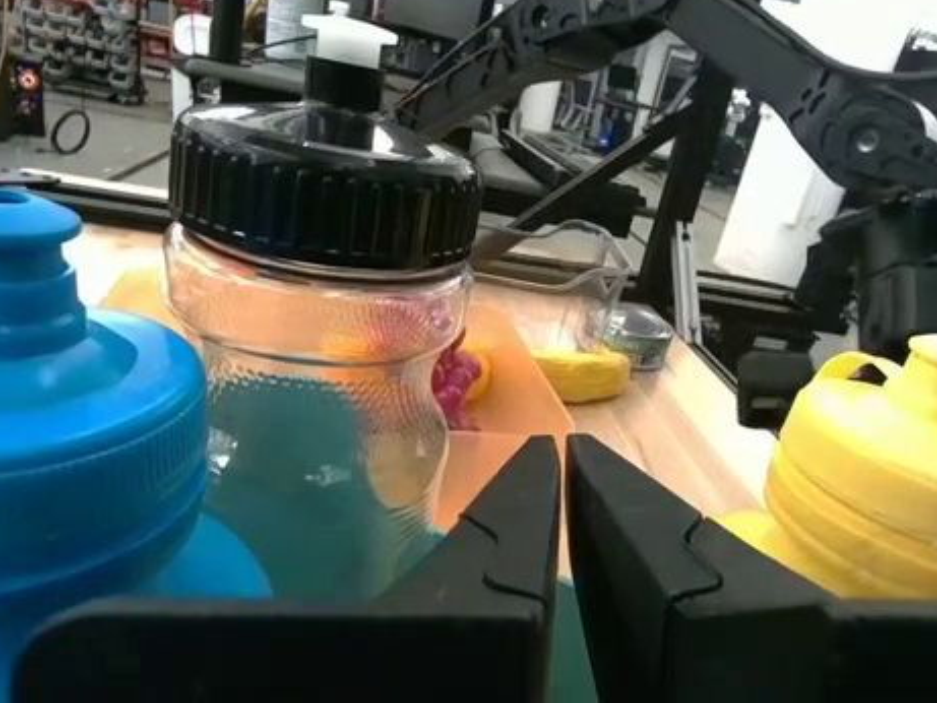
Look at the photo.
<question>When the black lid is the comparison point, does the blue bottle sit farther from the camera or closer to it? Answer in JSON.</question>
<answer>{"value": "closer"}</answer>
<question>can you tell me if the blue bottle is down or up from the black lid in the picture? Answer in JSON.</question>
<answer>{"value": "down"}</answer>
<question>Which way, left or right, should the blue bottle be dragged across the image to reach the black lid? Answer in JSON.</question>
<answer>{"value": "right"}</answer>
